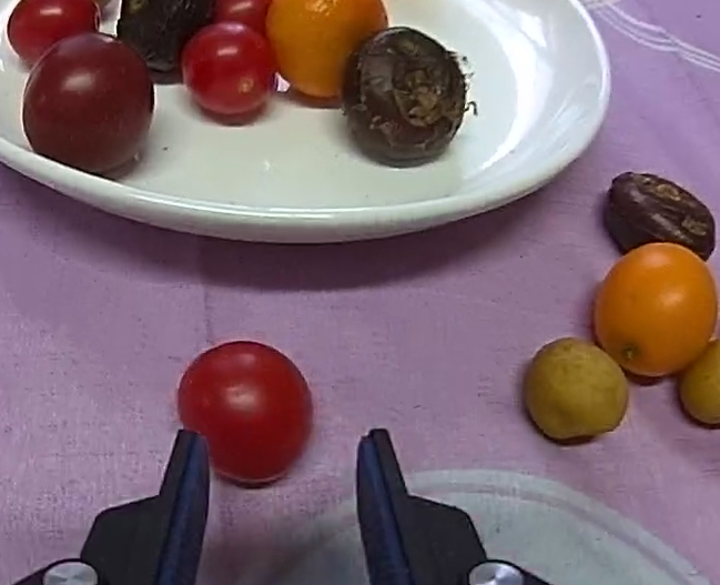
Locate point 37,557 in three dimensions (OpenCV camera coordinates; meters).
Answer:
(-0.071, 0.060, 0.132)

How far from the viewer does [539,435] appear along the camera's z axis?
177 mm

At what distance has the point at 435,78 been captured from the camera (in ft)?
0.670

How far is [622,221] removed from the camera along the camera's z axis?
0.220 metres

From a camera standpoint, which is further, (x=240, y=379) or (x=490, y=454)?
(x=490, y=454)

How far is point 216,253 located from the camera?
190 mm

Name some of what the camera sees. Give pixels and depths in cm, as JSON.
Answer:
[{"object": "round red tomato", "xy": [246, 410], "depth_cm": 14.0}]

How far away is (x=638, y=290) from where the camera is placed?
0.180 metres

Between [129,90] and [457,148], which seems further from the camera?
[457,148]

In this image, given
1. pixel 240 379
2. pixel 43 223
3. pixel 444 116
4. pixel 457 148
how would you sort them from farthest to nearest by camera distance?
pixel 457 148 → pixel 444 116 → pixel 43 223 → pixel 240 379

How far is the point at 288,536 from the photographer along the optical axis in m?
0.149

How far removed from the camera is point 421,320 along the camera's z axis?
191 mm

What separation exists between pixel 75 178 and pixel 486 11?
210 millimetres

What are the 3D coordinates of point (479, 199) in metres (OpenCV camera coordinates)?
(0.031, -0.024, 0.172)

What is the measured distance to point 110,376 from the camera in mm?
162

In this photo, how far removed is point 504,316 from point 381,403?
0.161 ft

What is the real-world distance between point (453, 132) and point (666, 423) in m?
0.111

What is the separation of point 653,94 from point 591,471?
19.6 centimetres
